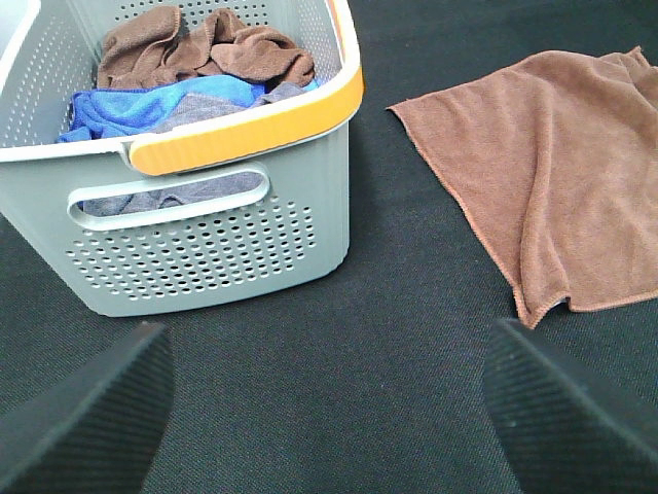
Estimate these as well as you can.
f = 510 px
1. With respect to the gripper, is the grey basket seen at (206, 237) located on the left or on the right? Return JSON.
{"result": "left"}
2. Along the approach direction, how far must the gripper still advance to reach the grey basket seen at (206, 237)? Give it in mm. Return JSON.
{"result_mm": 228}
